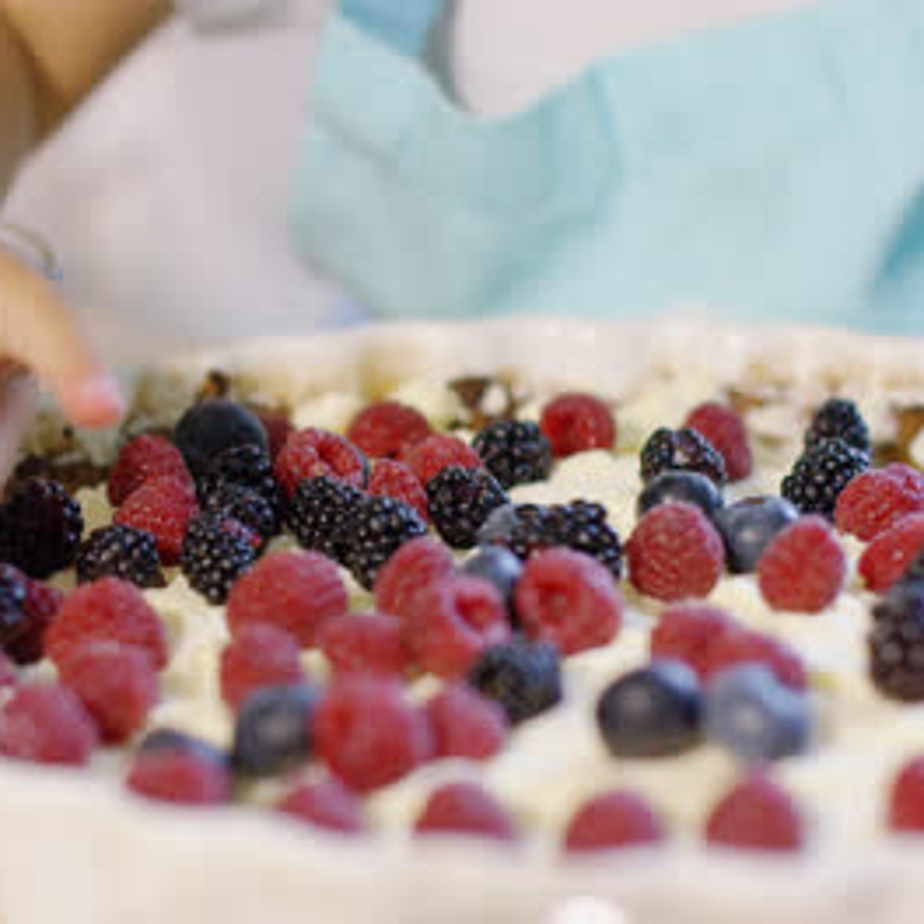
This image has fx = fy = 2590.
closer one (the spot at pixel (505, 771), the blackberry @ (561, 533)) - The spot at pixel (505, 771)
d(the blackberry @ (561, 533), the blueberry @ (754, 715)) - 6.9 cm
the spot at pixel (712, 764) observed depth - 37.3 cm
